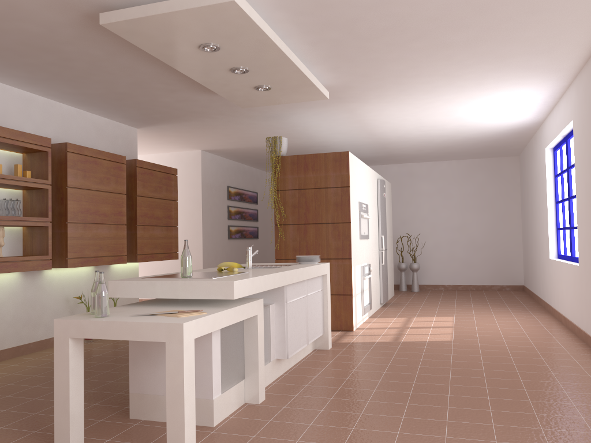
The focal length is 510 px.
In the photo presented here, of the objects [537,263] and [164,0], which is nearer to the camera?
[164,0]

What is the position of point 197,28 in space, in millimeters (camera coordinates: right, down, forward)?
(-614, -1212, 3213)

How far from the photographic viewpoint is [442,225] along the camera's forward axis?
9.92 meters

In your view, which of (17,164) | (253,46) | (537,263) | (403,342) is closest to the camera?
(253,46)

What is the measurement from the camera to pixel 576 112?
4.85 metres

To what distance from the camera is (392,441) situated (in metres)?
2.56

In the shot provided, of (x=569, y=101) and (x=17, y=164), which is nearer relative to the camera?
(x=17, y=164)

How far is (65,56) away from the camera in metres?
4.01

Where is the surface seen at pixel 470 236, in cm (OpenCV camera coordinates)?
(333, 29, 976)

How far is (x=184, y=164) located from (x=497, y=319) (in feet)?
17.0

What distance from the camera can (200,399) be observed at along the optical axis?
284 cm

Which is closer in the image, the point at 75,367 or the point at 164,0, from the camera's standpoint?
the point at 75,367

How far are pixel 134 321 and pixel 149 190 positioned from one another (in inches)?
154

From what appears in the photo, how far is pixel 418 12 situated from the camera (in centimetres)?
337

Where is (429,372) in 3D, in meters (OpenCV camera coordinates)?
(1.01, 1.14, 3.86)

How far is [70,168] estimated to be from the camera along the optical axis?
4.92 m

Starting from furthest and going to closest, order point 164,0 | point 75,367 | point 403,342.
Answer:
point 403,342 → point 164,0 → point 75,367

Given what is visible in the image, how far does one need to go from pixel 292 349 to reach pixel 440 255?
6712 millimetres

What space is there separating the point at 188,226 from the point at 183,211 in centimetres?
25

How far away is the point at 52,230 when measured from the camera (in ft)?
16.1

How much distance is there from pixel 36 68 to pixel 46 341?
2.59 m

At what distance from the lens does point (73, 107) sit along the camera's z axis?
216 inches

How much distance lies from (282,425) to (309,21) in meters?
2.57
